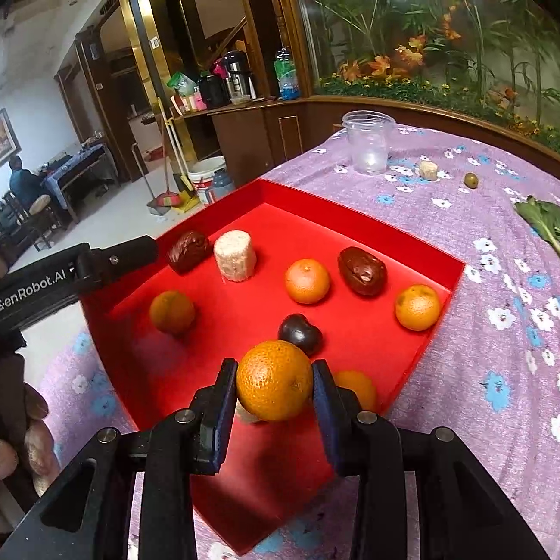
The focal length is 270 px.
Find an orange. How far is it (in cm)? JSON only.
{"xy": [274, 374], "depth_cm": 10.0}
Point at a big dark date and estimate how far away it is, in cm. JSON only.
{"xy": [362, 271], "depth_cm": 18.2}
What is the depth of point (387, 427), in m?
0.068
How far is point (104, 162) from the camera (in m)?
2.831
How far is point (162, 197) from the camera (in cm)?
204.6
